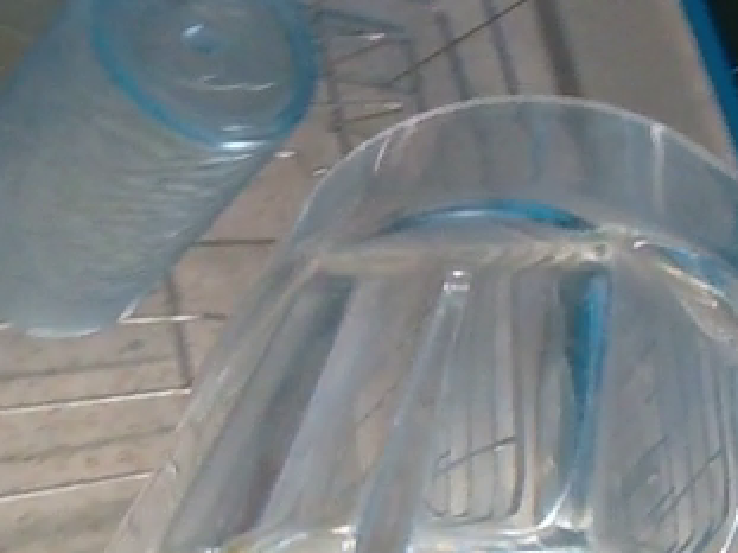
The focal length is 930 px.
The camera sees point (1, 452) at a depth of 0.343 metres.
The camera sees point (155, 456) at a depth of 0.377 metres.
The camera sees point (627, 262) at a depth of 0.093 metres.
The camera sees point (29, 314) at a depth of 0.325 metres.
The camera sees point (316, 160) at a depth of 0.483 metres.
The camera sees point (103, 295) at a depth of 0.315 metres.
